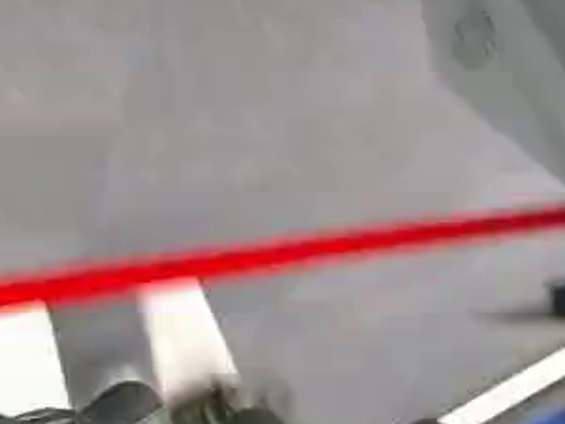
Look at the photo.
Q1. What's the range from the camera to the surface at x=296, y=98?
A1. 2.186 m

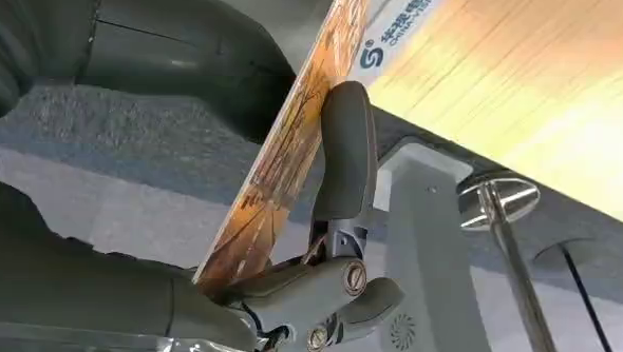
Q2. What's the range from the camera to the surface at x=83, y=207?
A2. 1.527 m

